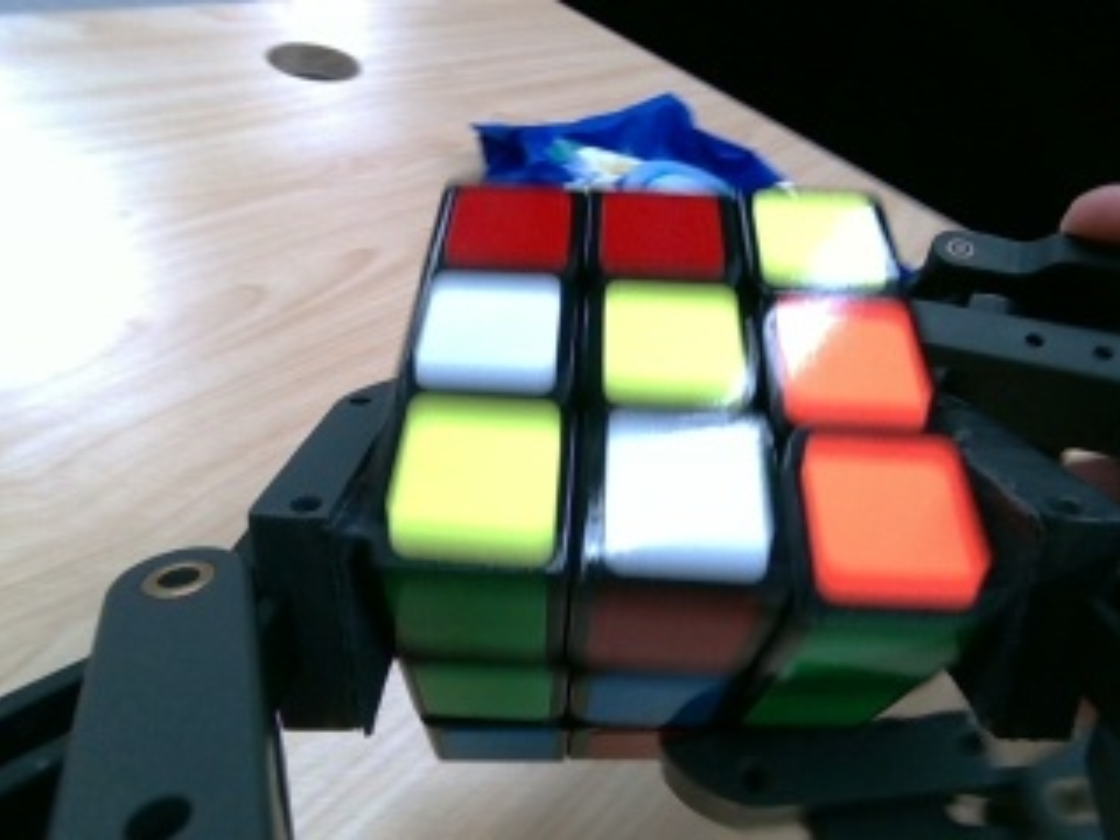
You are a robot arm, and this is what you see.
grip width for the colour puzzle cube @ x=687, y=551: 2.2 inches
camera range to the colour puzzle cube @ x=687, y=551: 2.6 inches
